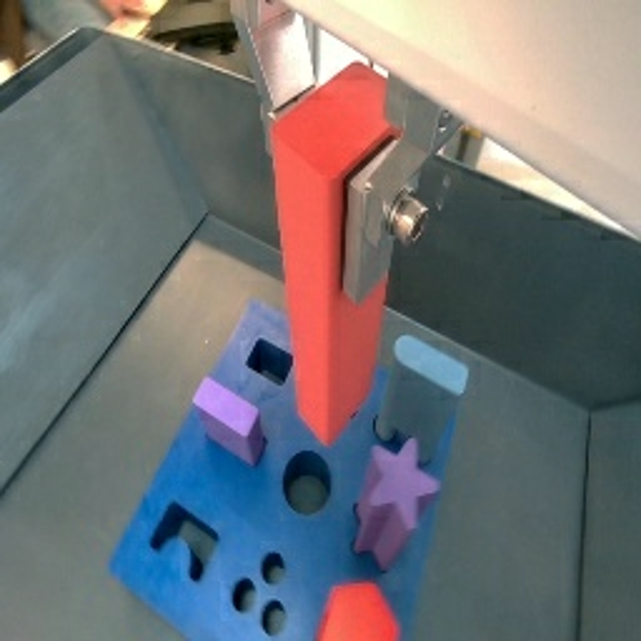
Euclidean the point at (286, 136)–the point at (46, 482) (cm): 41.0
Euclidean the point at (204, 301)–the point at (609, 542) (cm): 45.3
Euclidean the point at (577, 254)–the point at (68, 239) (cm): 52.7
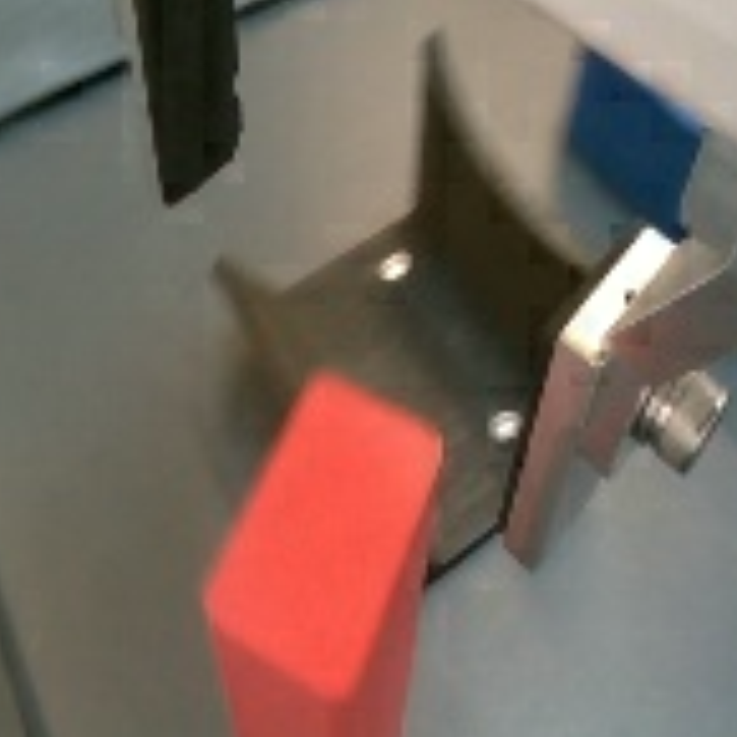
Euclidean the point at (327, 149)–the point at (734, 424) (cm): 20.8
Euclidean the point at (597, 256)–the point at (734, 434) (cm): 8.4
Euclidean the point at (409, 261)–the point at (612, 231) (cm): 9.7
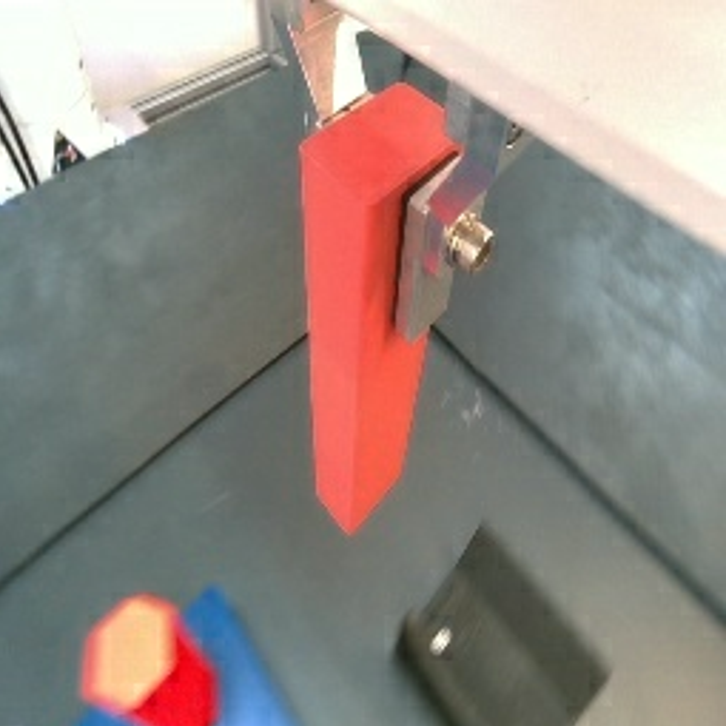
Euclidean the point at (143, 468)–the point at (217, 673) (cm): 18.9
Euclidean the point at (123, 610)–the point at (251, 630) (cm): 15.9
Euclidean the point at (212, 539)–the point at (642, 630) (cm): 37.5
